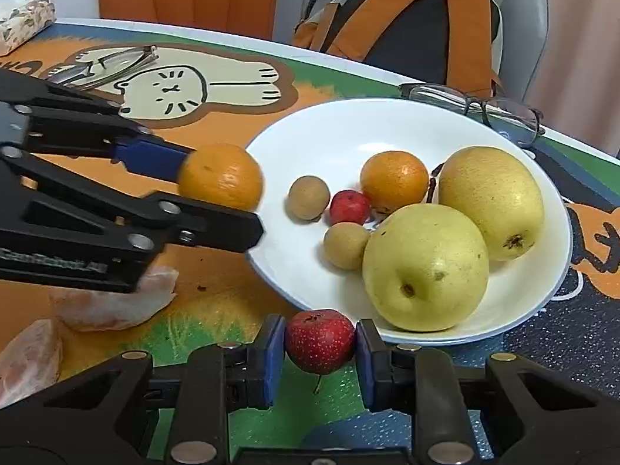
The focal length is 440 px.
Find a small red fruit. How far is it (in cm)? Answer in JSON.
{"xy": [318, 341], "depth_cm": 13.1}
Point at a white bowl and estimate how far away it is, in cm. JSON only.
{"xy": [328, 140], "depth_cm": 30.3}
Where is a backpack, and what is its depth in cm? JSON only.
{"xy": [420, 26], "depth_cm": 62.2}
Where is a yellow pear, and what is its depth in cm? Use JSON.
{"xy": [481, 182], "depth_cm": 22.1}
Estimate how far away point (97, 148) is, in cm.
17.9
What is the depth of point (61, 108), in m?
0.173
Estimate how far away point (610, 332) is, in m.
0.222
